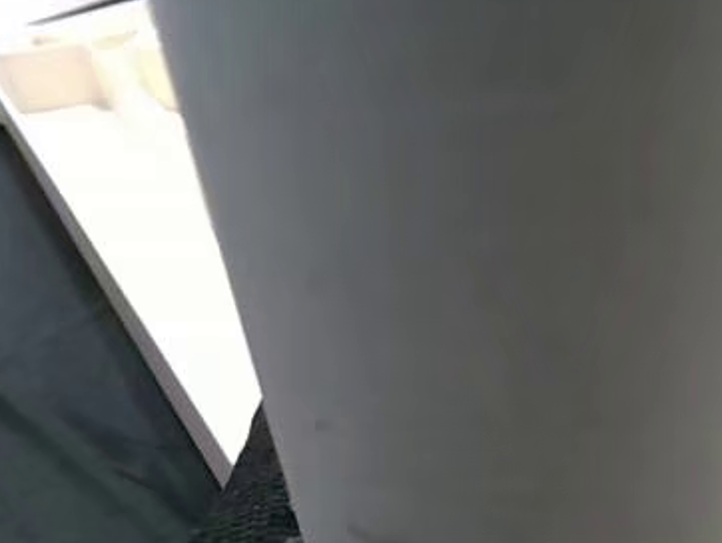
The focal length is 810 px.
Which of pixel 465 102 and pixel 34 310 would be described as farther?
pixel 34 310

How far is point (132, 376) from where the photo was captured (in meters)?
0.28

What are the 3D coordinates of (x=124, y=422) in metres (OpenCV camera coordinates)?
(-0.075, 0.048, 0.263)

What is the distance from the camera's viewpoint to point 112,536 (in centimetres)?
22.5

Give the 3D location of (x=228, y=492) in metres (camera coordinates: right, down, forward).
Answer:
(-0.011, 0.019, 0.070)

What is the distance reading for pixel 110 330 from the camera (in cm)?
30.4

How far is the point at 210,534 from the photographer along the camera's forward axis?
64mm

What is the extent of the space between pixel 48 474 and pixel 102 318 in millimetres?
78

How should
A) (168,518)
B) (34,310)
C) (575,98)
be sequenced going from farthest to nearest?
(34,310) > (168,518) > (575,98)

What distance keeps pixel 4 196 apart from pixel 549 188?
41.7 cm

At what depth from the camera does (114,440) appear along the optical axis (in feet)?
0.84

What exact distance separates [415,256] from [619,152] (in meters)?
0.01

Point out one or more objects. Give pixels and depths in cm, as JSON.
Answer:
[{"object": "leg", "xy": [581, 272], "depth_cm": 4.5}]

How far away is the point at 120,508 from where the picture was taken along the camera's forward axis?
0.23m

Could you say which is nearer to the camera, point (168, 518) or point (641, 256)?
point (641, 256)

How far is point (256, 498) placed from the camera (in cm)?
6.7

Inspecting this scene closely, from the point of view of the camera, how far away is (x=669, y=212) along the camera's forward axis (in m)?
0.04
